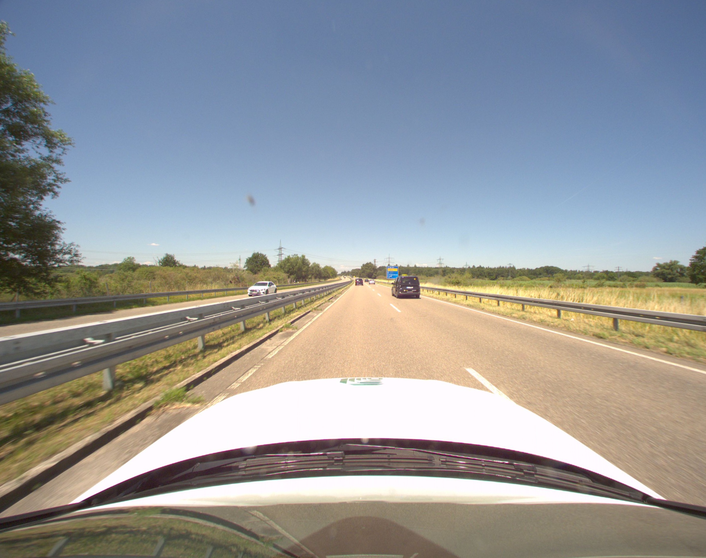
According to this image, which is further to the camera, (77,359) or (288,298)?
(288,298)

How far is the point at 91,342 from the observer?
12.0ft

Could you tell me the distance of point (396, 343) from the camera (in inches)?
240

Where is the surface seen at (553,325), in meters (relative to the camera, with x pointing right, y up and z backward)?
(6.09, -1.47, -8.22)

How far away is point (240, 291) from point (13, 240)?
72.0ft

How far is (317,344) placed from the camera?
6182mm

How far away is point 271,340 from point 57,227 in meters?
13.6

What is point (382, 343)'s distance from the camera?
20.2 ft

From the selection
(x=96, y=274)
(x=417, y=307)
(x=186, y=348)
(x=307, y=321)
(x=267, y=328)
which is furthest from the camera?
(x=96, y=274)

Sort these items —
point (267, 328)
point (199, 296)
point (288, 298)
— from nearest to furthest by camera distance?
point (267, 328)
point (288, 298)
point (199, 296)

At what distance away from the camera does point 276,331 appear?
24.9ft

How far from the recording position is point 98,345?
12.4ft

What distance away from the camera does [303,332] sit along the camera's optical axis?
7.60 m

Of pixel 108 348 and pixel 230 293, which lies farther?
pixel 230 293

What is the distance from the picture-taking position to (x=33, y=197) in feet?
39.5

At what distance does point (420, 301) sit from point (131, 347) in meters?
15.5

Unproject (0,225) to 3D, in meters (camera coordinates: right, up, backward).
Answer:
(-14.54, 2.09, -10.74)

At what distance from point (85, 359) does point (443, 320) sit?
907 cm

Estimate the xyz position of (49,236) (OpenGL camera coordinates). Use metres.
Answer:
(-14.19, 1.85, -12.16)

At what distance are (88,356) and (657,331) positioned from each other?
1165cm

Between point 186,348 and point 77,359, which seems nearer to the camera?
point 77,359

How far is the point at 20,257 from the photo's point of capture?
13.3 metres

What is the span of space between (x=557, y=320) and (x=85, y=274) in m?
35.7
